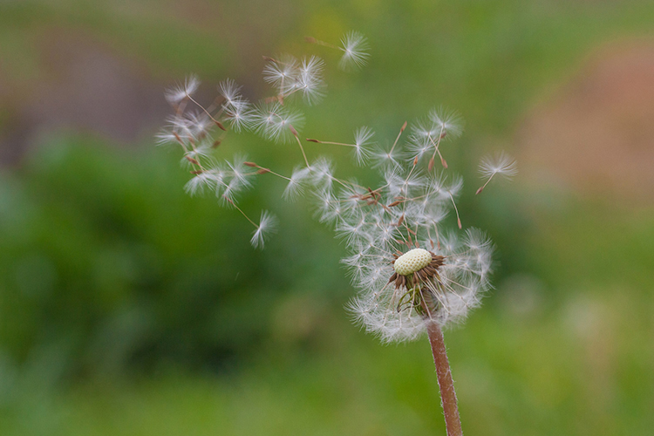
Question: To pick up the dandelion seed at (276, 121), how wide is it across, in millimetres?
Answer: 10

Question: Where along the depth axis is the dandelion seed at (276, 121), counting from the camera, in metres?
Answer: 0.238

